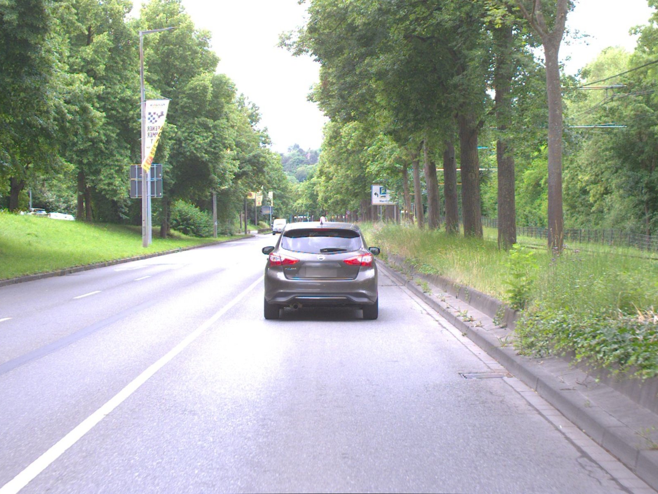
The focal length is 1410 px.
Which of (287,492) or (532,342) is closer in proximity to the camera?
(287,492)

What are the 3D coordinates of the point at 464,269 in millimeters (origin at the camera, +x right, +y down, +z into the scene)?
(2711, 449, 28094)

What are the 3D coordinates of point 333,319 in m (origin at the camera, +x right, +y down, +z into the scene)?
(0.07, 1.10, 21.58)

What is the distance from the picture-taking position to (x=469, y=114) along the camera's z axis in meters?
43.6

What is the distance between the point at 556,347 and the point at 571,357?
0.64 feet

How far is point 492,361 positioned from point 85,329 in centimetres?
655

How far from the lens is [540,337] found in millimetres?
15766

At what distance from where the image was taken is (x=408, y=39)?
37.5 m

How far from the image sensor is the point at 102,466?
8733 mm

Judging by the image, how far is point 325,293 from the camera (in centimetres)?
2058

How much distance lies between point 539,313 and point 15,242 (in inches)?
1565

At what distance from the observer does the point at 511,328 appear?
17.8 metres

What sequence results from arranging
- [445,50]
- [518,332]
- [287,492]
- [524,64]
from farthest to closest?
[445,50] → [524,64] → [518,332] → [287,492]

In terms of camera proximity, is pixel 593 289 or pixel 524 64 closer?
pixel 593 289

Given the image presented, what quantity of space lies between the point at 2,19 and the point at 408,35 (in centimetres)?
1091

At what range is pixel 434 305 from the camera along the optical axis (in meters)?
25.4

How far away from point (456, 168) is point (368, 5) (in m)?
18.3

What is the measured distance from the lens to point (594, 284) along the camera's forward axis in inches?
565

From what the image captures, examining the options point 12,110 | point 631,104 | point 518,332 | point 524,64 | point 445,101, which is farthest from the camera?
point 631,104

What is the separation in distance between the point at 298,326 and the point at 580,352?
26.3 feet

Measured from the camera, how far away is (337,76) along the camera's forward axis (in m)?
42.0

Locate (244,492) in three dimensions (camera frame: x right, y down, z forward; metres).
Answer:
(-0.47, 1.35, 7.86)

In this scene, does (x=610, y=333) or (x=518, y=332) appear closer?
(x=610, y=333)
